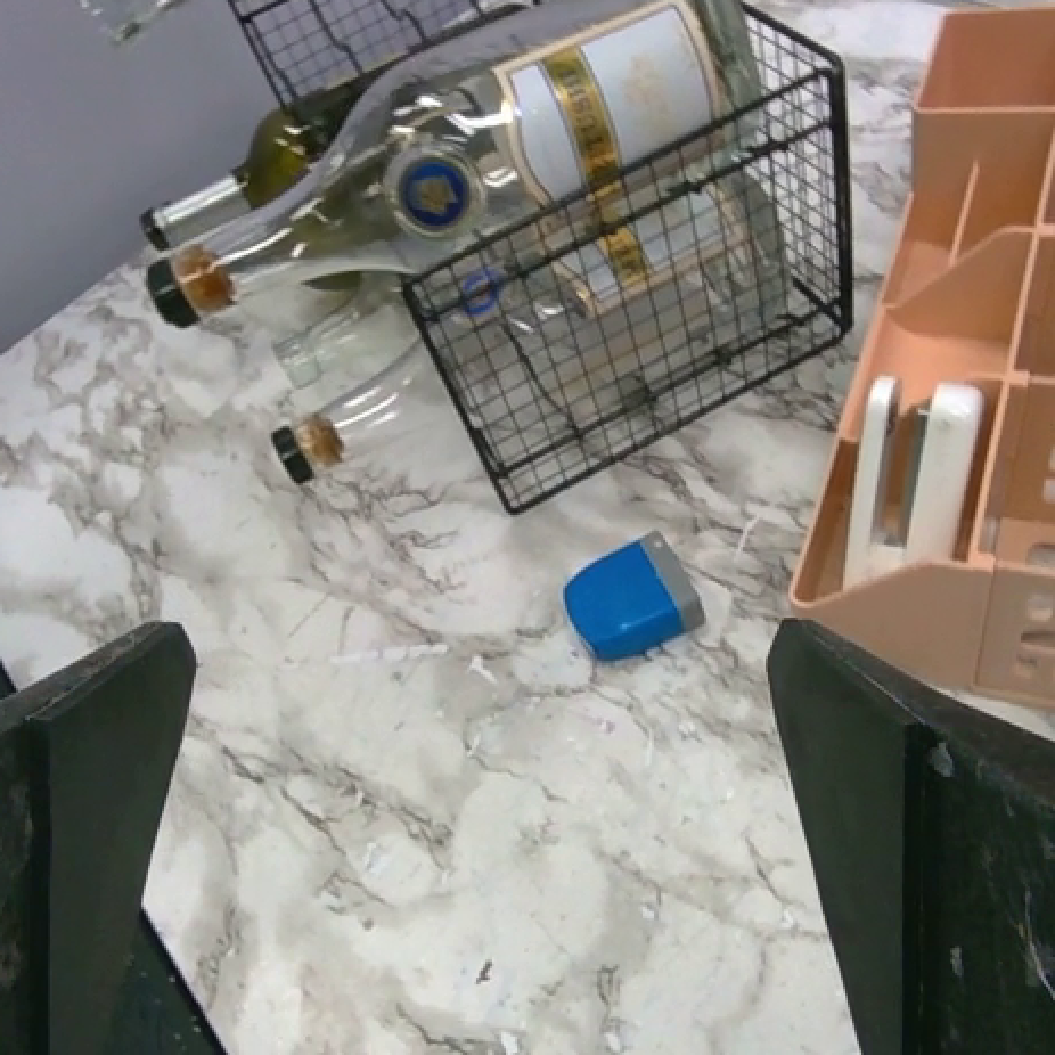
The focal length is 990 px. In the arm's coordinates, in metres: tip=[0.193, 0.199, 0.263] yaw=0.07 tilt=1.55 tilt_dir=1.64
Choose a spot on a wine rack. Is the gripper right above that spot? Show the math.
Wine rack: at (570, 395)
Spot straight below the gripper: (703, 1011)
Offset right in the image ~ -0.024 m
Offset up in the image ~ 0.252 m
Image right, in the arm's axes = (cos(yaw), sin(yaw)) = (cos(0.07), sin(0.07)) = (0.998, 0.070)
Image up, in the arm's axes = (-sin(yaw), cos(yaw)) = (-0.070, 0.998)
Move = offset right * image right + offset up * image up = -0.024 * (0.998, 0.070) + 0.252 * (-0.070, 0.998) = (-0.042, 0.250) m
New position = tip + move = (0.193, 0.199) + (-0.042, 0.250) = (0.151, 0.449) m
Distance to move = sqrt((-0.042)**2 + 0.250**2) = 0.254 m
Lined up (within 0.02 m)? 0.254 >= 0.02, so no
